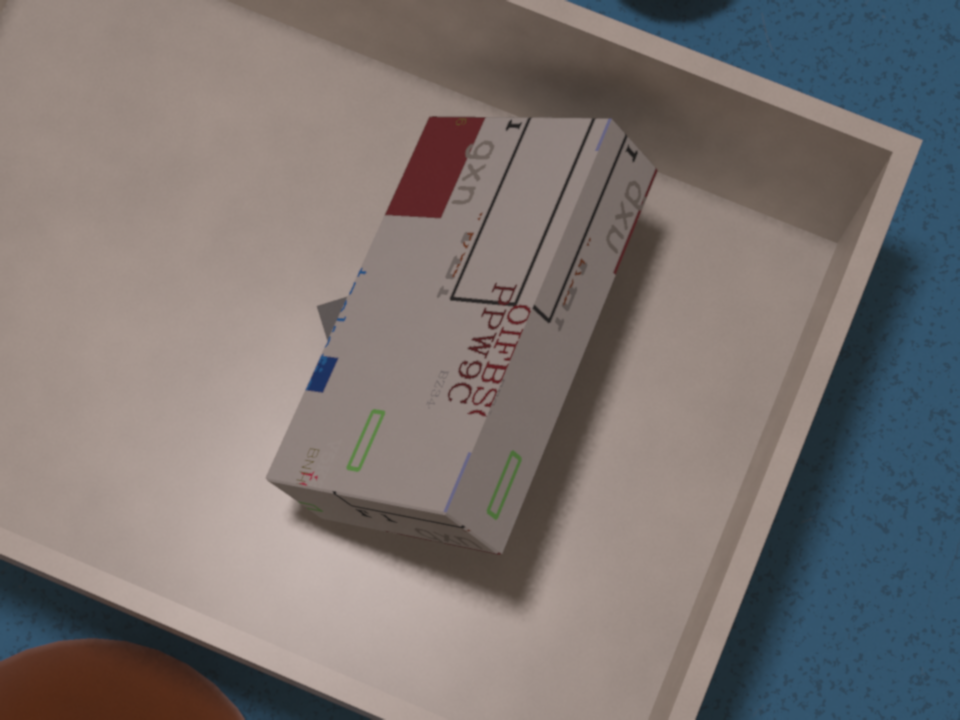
How far back from the lens is the box at (x=465, y=328) (cm)?
Answer:
roughly 71.6 cm
What's the camera's distance to point (x=520, y=167) (cm)?
Answer:
roughly 74.2 cm
Along the viewing direction, how far away is point (x=529, y=470) (cm)?
Answer:
roughly 70.9 cm
Let me know how far beyond point (x=322, y=689) point (x=600, y=324) sits along the viewing direction. Use cm.
Answer:
roughly 14.7 cm
How far into the scene is point (x=846, y=341), counting from the camera (cm)?
Answer:
roughly 80.6 cm
Looking at this photo, what's the depth of point (x=412, y=441) (cm)?
Answer:
roughly 70.3 cm
